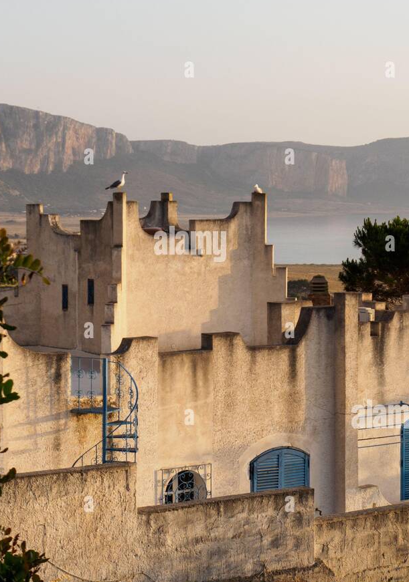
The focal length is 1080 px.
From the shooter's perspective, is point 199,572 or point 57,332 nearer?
point 199,572

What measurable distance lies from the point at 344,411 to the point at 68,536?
1068 centimetres

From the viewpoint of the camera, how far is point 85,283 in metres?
29.6

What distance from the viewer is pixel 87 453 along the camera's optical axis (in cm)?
2054

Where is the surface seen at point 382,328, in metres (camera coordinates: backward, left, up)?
(-25.40, -4.18, -0.88)

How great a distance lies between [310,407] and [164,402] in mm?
4266

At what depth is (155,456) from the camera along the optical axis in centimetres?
2160

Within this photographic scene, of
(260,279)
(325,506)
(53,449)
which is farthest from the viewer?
(260,279)

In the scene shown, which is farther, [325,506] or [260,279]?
[260,279]

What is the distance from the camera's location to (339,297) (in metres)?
24.3

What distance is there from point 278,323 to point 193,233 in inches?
183

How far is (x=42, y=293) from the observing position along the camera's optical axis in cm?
3102

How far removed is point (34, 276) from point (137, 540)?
644 inches

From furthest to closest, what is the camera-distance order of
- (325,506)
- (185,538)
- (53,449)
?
1. (325,506)
2. (53,449)
3. (185,538)

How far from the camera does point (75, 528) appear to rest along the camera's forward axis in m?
15.4

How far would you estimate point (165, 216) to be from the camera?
31.2 meters

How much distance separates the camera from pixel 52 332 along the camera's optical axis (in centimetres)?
3095

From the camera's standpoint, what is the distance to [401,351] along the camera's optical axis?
1018 inches

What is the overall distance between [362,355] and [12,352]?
30.4 feet

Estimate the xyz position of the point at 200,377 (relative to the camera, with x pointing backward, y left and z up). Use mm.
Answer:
(-22295, 84, -1796)

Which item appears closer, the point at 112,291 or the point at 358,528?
the point at 358,528

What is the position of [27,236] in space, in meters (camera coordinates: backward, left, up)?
(-31.91, 5.26, 1.63)

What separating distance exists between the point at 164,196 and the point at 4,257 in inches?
970
